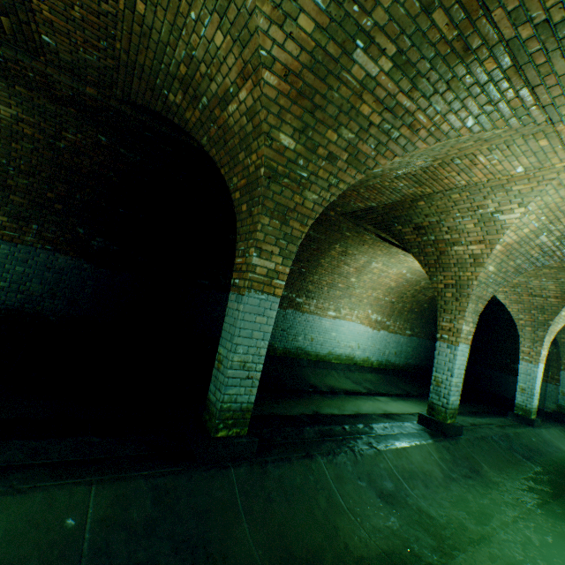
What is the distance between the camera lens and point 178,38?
2.88 m

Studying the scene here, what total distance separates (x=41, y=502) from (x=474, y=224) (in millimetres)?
6706

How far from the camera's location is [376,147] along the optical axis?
324 cm

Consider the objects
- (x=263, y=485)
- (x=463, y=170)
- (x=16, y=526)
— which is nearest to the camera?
(x=16, y=526)

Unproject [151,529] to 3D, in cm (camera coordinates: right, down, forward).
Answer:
(-104, 197, 225)

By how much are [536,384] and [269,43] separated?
1115 cm

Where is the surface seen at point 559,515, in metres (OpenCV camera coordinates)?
(4.42, 3.72, 4.51)

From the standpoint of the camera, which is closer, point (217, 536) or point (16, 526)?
point (16, 526)

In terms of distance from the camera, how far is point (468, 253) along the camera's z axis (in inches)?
220

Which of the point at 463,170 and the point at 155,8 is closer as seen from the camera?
the point at 155,8

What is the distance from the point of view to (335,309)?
10703 mm

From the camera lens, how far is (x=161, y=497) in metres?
2.47

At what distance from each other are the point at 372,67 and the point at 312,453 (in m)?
4.38

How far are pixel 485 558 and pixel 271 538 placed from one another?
259 centimetres

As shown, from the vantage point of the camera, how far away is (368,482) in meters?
3.66

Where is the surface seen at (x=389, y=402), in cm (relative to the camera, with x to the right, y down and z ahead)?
(362, 404, 954)

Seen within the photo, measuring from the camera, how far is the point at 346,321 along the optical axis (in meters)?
11.1

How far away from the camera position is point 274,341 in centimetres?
935

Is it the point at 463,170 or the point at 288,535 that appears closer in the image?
the point at 288,535

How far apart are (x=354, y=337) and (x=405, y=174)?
784cm

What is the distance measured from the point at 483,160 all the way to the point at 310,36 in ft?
9.97

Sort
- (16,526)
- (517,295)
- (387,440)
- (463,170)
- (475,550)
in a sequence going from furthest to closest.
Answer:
(517,295), (387,440), (463,170), (475,550), (16,526)

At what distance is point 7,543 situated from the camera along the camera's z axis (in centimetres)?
185
